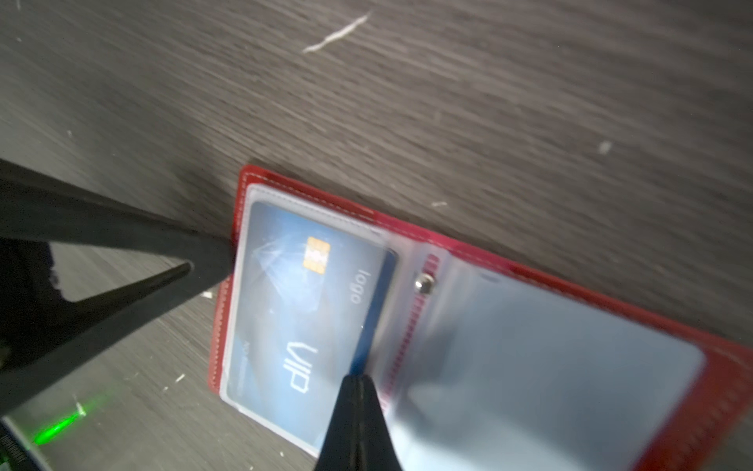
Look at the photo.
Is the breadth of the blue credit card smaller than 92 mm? Yes
